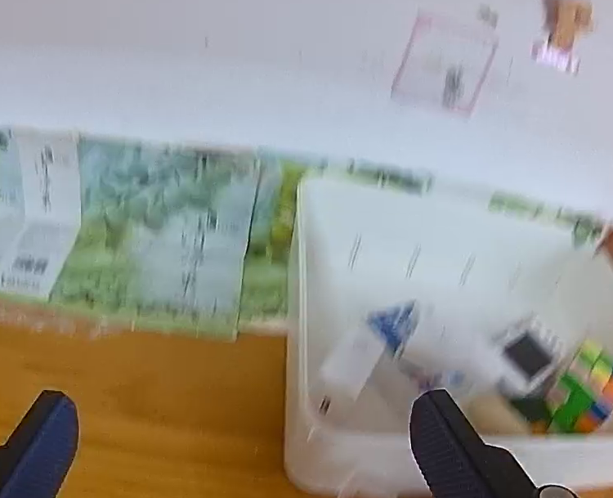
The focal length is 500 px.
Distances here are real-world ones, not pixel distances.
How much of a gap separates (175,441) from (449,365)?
0.193 metres

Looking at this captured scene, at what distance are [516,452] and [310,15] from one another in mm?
316

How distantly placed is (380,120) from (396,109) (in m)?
0.016

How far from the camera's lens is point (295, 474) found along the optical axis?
28.3 centimetres

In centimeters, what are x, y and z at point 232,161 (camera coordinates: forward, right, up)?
(40.0, -5.9, 7.1)

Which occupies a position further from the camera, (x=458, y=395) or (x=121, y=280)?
(x=121, y=280)

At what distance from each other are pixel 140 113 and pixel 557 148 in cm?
36.1

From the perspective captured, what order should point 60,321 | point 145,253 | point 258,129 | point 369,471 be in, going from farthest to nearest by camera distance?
1. point 145,253
2. point 258,129
3. point 60,321
4. point 369,471

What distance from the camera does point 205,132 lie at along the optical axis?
388 millimetres

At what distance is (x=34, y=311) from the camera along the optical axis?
0.347 metres

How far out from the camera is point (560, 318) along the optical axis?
0.476 metres

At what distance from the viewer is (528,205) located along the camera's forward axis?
0.446 meters

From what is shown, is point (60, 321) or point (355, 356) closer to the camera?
point (355, 356)

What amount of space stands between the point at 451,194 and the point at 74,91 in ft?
1.085

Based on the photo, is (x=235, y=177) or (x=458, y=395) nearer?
(x=458, y=395)

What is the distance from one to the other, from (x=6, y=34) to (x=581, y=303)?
1.875ft

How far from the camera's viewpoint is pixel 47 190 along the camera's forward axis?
410 millimetres

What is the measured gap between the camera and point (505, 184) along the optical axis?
433 mm

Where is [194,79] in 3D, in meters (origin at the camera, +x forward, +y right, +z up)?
(0.361, -0.083, 0.129)

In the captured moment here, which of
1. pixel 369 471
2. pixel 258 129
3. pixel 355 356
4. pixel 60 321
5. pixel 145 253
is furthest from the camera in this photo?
pixel 145 253

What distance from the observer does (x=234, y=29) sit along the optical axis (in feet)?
1.111

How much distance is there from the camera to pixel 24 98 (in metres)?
0.352

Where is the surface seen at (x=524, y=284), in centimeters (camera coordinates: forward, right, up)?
(49.5, 23.1, -3.5)
